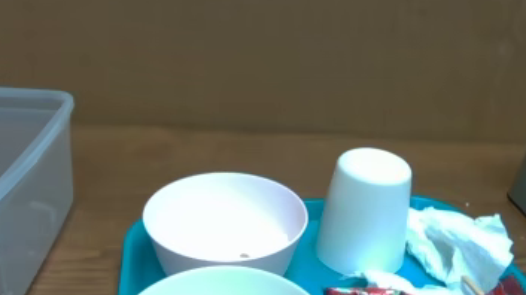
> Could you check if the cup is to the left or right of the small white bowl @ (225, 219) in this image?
right
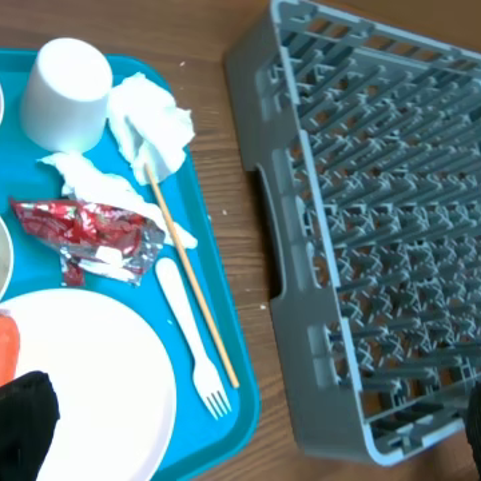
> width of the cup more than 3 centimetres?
yep
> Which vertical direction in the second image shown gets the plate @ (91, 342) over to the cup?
up
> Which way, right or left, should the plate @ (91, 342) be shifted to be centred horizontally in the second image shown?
right
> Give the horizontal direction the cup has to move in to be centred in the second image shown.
right
